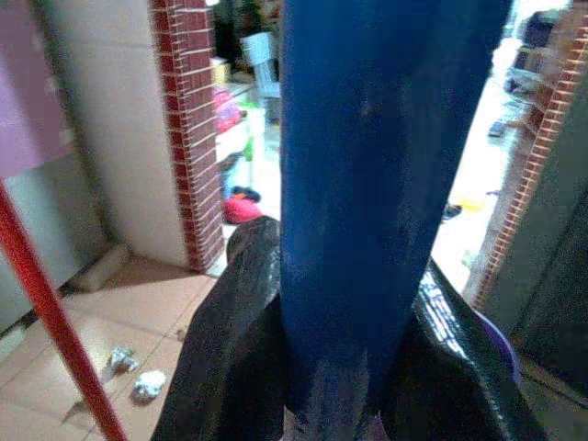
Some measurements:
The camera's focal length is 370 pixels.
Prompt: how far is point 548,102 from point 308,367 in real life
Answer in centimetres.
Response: 102.1 centimetres

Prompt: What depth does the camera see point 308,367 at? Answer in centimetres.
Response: 6.3 centimetres

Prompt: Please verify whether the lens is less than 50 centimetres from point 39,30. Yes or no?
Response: No

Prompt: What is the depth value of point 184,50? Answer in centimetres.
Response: 98.2 centimetres

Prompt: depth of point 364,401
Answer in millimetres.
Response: 67 millimetres

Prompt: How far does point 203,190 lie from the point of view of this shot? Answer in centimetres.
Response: 121.2 centimetres

